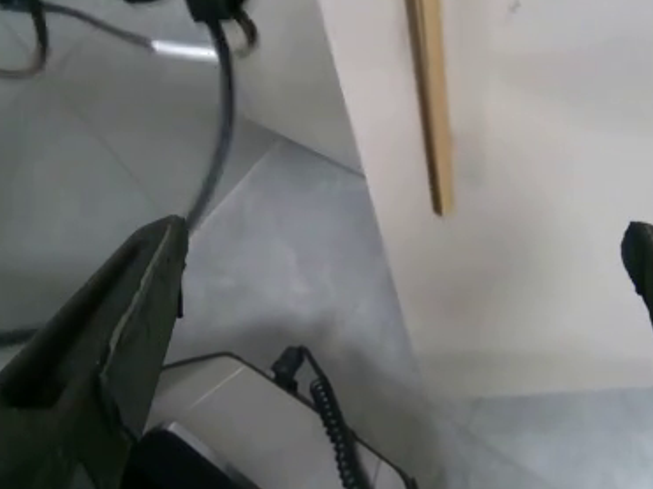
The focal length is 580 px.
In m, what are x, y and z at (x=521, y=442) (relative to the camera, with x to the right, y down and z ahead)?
(0.251, 0.254, 0.712)

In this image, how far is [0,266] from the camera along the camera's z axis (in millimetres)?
783

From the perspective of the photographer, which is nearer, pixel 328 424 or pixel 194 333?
pixel 328 424

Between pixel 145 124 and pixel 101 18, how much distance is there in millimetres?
148

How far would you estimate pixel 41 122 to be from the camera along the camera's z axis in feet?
2.300

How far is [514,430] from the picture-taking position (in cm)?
72.2

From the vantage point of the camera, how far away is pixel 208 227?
40.12 inches

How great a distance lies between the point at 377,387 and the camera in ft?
2.653

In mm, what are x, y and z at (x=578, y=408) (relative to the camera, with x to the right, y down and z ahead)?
(324, 211, 708)

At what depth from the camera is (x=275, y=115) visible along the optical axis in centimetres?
87.0

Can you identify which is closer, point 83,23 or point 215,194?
point 83,23

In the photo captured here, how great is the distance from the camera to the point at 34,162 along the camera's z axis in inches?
28.71

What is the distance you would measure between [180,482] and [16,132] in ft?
1.457

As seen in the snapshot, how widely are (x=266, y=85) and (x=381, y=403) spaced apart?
0.474 meters

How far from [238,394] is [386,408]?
23.2 cm

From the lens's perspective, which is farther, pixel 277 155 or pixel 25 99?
pixel 277 155

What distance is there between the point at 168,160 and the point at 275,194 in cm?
20.7

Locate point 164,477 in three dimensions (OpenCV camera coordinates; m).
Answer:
(-0.176, 0.257, 0.641)

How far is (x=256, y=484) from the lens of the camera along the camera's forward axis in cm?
62.2

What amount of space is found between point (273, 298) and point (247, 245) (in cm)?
11.4

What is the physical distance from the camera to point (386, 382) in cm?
80.7
